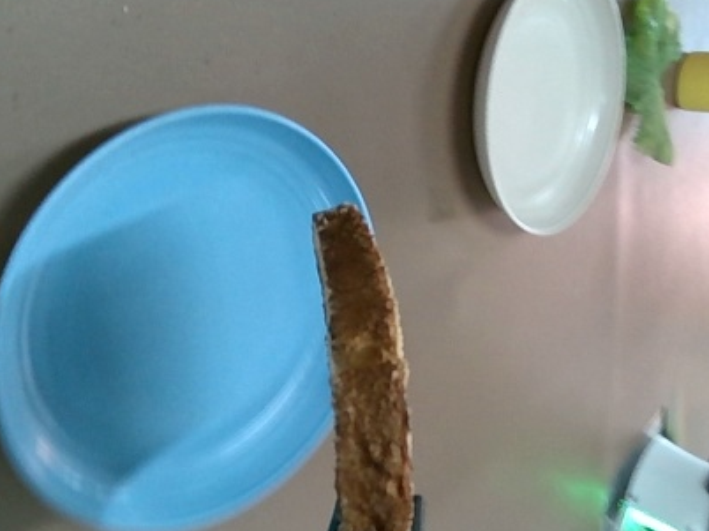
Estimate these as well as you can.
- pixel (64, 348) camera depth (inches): 11.7
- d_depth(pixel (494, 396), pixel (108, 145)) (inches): 11.9
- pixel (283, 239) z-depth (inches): 14.7
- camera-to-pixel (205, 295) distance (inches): 13.5
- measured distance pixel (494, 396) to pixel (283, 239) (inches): 11.6
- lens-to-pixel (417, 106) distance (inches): 17.1
